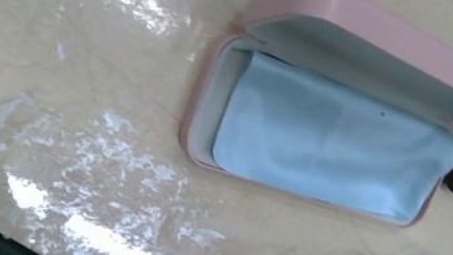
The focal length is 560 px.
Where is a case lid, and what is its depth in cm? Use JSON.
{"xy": [317, 25], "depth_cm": 21.9}
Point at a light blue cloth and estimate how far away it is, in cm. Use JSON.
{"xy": [313, 139], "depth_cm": 30.0}
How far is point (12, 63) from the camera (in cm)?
26.1
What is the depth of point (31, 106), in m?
0.270
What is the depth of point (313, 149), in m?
0.303
